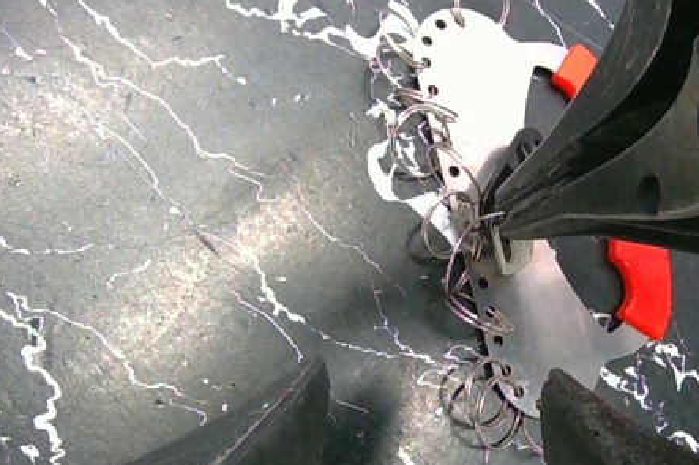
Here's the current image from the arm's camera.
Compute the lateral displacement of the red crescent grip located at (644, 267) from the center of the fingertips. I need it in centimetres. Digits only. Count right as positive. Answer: 7.9
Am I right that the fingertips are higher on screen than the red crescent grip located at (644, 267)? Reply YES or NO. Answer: NO
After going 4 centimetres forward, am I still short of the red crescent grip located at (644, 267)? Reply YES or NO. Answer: YES
